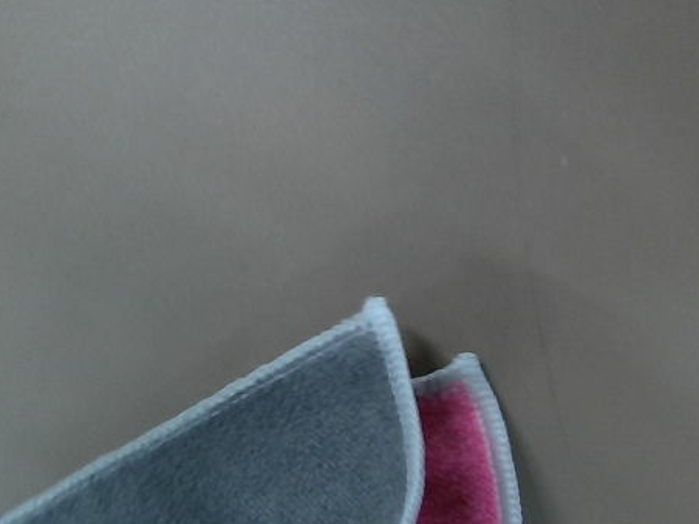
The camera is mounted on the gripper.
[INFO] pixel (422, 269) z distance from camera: 215 mm
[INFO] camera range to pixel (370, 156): 216 mm
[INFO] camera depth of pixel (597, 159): 205 mm
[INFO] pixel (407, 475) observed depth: 203 mm
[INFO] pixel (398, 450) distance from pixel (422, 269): 54 mm
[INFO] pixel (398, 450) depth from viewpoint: 205 mm
